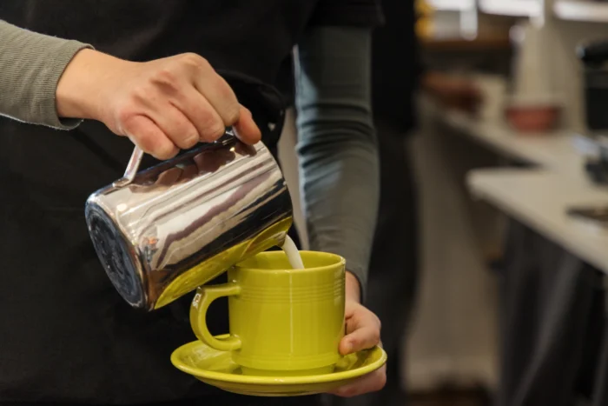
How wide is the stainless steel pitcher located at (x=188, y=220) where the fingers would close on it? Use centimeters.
Roughly 10.5 centimeters.

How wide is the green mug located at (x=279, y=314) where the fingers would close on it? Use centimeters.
Roughly 11.2 centimeters.

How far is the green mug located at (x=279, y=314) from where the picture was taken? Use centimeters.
Maybe 104.3 centimeters.

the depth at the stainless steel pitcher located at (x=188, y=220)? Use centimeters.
It's roughly 99.1 centimeters from the lens.

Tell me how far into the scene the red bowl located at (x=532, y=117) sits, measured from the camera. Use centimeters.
About 315.7 centimeters from the camera.

